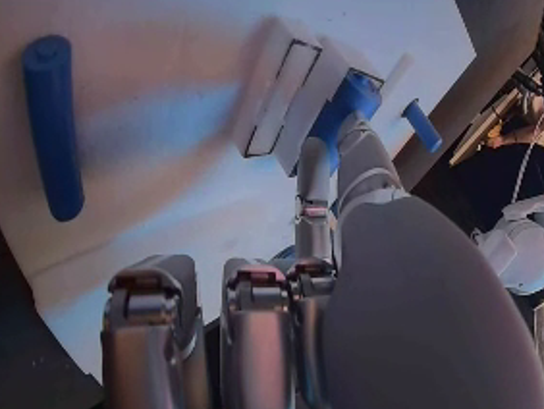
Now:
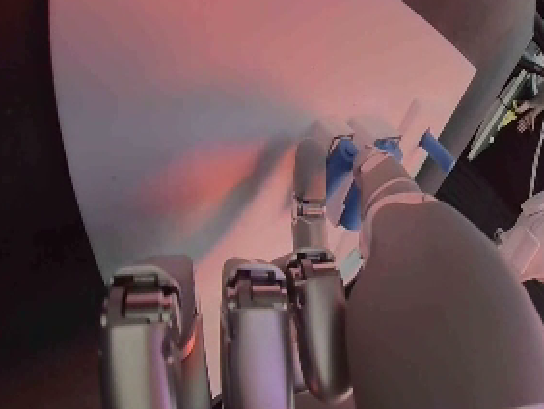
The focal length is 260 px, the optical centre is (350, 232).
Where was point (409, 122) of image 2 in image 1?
[396, 79]
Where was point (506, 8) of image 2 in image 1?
out of view
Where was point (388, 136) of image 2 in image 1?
[367, 73]
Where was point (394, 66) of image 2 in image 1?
out of view
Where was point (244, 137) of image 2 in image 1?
[174, 2]
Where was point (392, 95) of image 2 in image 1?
[381, 32]
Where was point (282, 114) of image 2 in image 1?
out of view
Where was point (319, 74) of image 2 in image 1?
out of view
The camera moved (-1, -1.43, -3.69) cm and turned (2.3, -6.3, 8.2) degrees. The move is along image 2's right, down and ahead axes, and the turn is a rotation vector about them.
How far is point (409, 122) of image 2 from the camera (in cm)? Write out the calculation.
Same point in image 1: (396, 79)
Lens distortion: too large to triangulate
Depth ≈ 22.1 cm
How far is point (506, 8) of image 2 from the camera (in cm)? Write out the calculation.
Same point in image 1: out of view, so can't triangulate
Depth ≈ 25.0 cm
